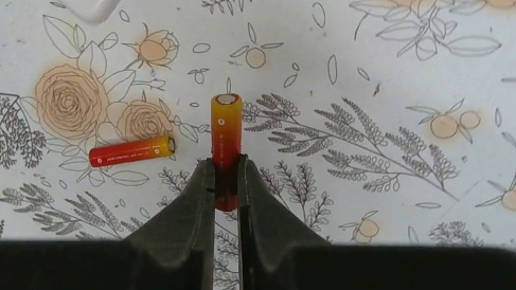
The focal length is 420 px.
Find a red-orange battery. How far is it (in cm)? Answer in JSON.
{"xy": [226, 106], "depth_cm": 13.1}
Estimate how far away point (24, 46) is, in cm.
20.8
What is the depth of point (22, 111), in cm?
21.8
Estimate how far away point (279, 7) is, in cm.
18.3
